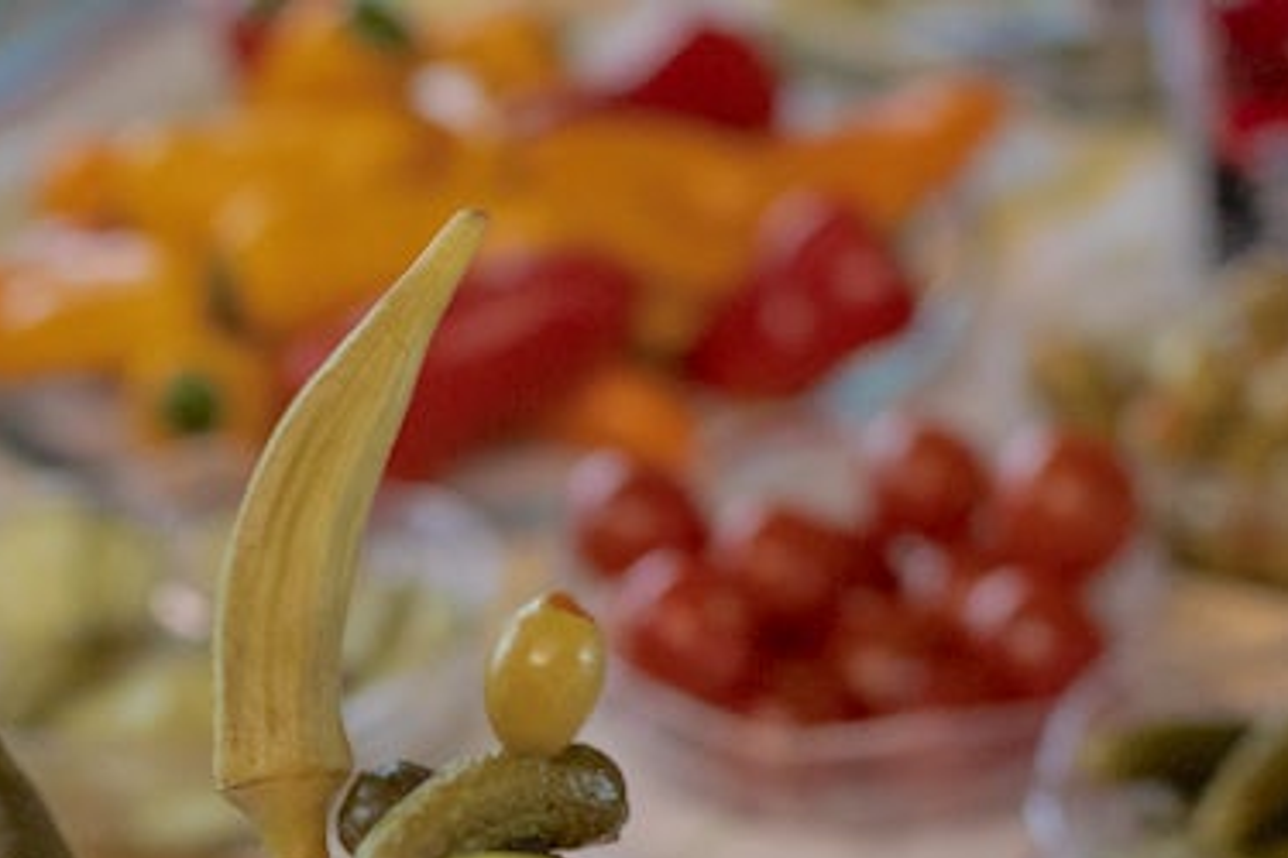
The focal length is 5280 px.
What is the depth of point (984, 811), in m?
1.02
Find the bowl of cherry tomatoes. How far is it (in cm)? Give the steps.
Position in the image: (860, 612)
Opposite edges: (613, 646), (1148, 571)
Size in pixels = sqrt((1148 - 613)**2 + (646 - 571)**2) = 540 px
Actual size ~ 10.7 cm
Distance from the camera = focal length * actual size / size in pixels = 5280 * 10.7 / 540 = 104.6 cm
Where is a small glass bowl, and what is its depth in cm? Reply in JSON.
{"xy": [1275, 688], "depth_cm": 101.1}
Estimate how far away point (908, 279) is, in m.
1.18
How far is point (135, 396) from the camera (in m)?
1.16
